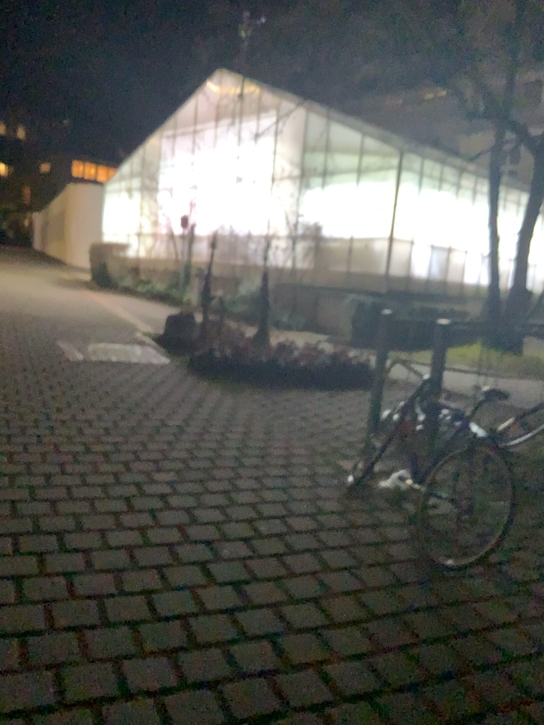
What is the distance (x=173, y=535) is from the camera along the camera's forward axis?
121 inches

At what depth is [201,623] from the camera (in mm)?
2395

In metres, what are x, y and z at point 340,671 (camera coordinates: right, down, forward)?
(0.25, 1.15, 2.23)

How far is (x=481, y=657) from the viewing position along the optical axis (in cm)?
241

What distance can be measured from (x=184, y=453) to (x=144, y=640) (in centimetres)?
215

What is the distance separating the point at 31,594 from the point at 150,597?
0.47 m

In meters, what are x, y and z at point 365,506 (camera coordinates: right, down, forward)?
(0.58, 0.93, 3.75)

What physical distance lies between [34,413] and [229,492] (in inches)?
76.7

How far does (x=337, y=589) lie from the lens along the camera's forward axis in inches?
109

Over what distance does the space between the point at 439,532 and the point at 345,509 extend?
55 cm

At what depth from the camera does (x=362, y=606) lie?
2664 mm

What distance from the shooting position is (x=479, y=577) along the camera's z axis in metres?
3.05

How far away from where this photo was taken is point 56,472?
369 cm

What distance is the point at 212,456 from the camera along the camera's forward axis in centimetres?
438

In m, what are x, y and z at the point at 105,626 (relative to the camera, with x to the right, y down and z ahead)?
(-0.62, 1.02, 2.30)

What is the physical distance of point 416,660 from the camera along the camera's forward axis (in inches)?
92.4
